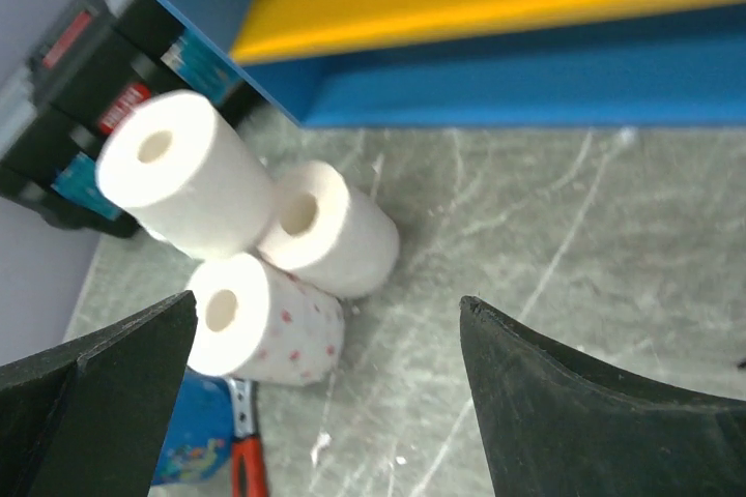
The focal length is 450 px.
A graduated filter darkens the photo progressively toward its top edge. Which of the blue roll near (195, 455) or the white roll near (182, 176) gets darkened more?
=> The white roll
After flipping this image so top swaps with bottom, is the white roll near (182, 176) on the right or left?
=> Left
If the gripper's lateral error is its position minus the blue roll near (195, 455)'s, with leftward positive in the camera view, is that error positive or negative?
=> Negative
